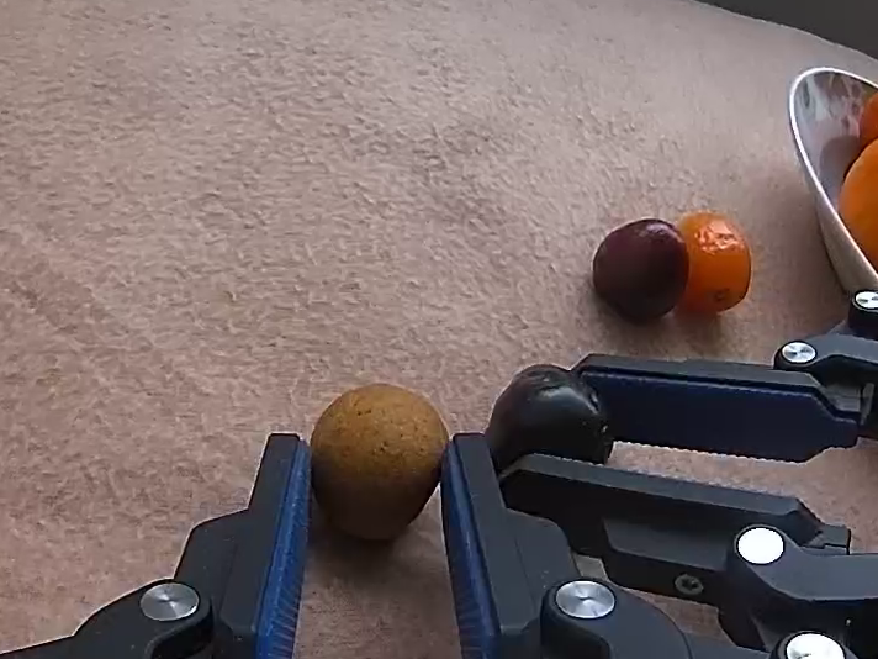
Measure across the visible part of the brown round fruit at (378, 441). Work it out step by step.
Real span ≈ 2.6 cm
Endpoints: (356, 535), (392, 385)
Apparent span = √((392 - 356)² + (535 - 385)²) = 154 px
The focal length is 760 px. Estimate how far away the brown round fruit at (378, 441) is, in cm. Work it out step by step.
Depth = focal length × real span / apparent span = 760 × 2.6 / 154 = 12.8 cm
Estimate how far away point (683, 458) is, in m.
0.168
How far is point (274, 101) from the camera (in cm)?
19.2
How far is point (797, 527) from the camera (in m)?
0.097
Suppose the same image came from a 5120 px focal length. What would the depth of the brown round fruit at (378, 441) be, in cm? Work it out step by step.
Depth = focal length × real span / apparent span = 5120 × 2.6 / 154 = 86.4 cm
